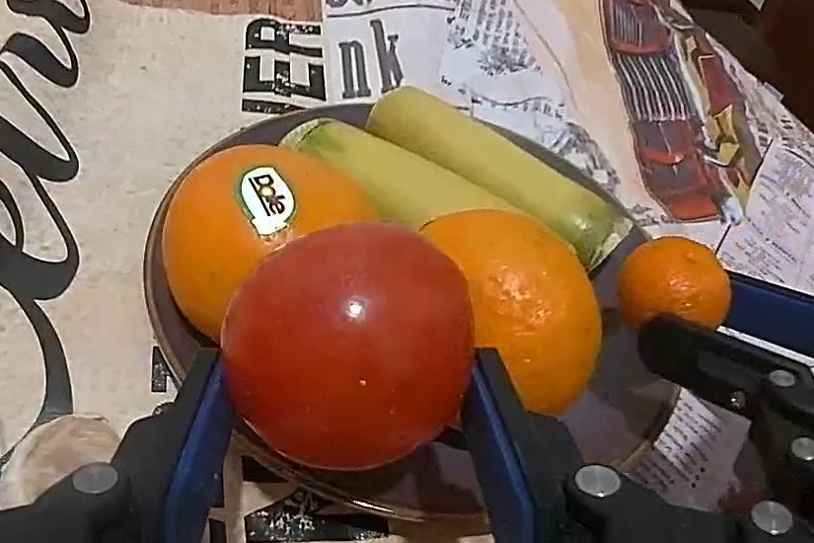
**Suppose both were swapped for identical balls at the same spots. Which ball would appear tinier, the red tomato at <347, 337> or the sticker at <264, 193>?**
The sticker

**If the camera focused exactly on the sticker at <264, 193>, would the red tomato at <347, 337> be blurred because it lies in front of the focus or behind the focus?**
In front of the focus

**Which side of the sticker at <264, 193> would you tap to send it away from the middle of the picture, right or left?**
Right

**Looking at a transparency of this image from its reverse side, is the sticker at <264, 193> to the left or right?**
Right

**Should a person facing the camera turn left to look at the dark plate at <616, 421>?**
Yes

